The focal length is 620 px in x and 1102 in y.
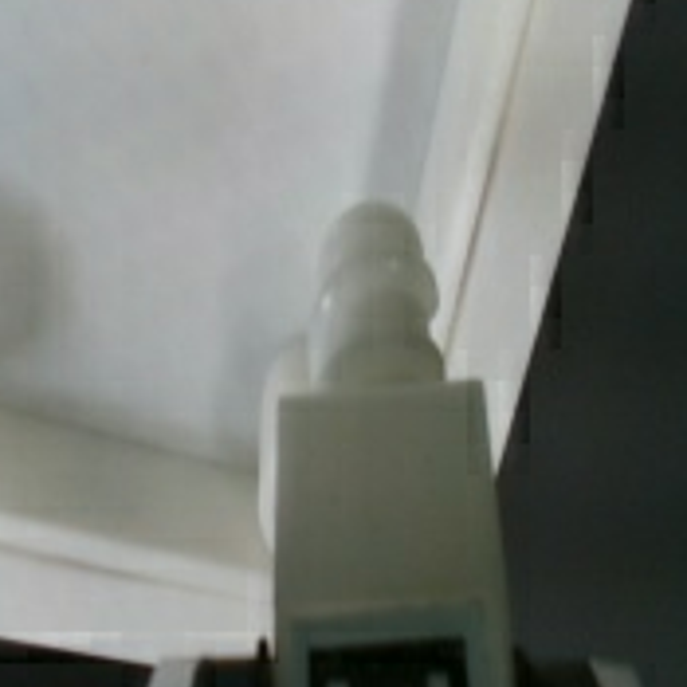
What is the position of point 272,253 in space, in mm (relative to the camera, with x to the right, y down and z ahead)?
(-20, -14, 177)

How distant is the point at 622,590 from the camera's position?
0.781 feet

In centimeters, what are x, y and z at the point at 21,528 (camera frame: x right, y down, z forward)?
(-8.7, 2.8, 16.9)

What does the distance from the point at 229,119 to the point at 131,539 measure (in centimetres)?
7.1

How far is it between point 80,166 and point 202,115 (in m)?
0.03

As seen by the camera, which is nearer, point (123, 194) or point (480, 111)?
point (480, 111)

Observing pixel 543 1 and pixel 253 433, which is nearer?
pixel 543 1

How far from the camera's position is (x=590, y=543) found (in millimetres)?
228

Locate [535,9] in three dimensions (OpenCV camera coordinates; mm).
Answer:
(41, -40, 134)

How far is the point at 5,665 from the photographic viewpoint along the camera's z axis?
22.8 centimetres

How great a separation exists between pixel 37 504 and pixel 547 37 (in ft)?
0.48

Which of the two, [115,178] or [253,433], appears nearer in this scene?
[115,178]

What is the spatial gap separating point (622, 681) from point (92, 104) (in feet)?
0.46

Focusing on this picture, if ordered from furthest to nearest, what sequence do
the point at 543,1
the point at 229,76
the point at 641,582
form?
the point at 641,582, the point at 229,76, the point at 543,1

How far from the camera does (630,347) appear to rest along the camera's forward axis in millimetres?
200

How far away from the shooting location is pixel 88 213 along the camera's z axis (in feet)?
0.56

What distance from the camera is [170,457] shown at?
0.634 ft

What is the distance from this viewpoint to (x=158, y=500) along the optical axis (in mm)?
184

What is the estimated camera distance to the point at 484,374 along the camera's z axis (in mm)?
165

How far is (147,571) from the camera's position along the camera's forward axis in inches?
6.95

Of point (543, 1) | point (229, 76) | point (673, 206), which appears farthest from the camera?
point (673, 206)

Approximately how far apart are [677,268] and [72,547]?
18.4 cm

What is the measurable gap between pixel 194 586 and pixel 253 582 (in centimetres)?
1.7
